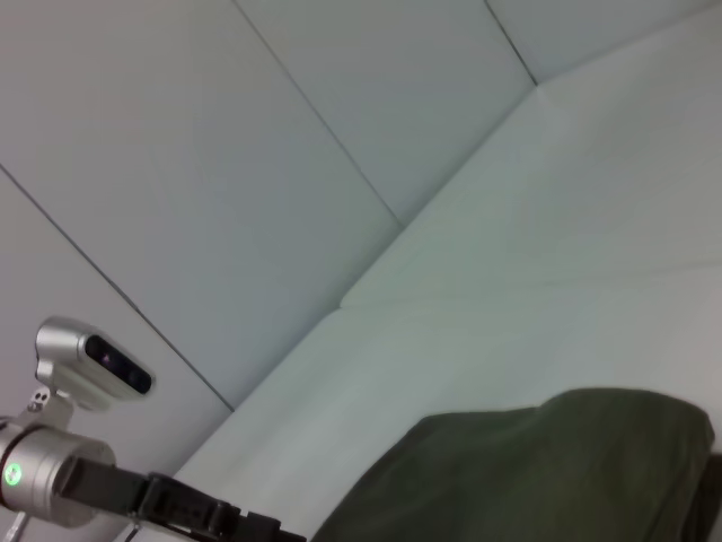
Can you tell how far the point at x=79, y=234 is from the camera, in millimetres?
834 millimetres
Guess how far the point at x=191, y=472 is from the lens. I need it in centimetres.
82.7 centimetres
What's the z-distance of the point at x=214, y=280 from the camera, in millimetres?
922 millimetres
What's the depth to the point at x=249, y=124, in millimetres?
978 millimetres
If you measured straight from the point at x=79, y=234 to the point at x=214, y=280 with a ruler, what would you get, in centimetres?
17.7 centimetres
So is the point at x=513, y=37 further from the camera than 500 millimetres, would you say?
yes
